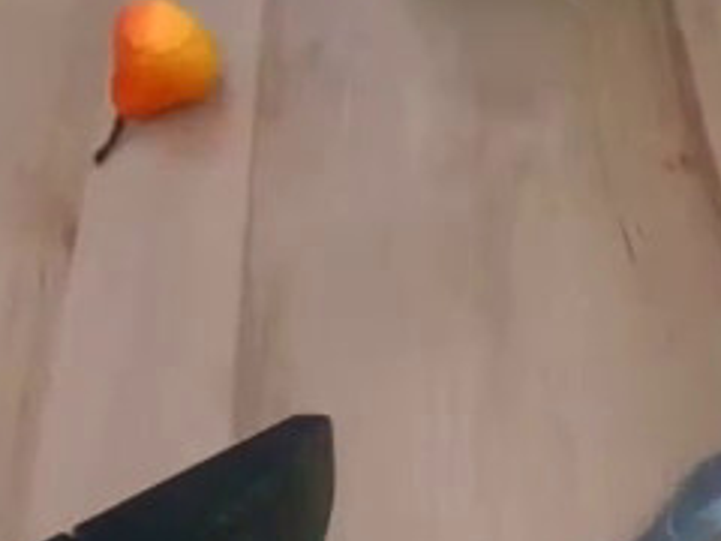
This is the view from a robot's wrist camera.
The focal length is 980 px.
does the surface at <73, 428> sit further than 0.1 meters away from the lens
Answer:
yes
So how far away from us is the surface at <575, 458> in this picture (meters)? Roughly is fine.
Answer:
I'd estimate 0.24 meters.
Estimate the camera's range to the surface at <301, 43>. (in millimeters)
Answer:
It's 325 millimeters away.
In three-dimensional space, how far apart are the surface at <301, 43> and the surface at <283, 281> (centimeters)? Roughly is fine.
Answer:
Straight line: 9 centimeters.
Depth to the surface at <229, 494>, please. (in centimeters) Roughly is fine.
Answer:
About 9 centimeters.
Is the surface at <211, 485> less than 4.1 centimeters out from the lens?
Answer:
no
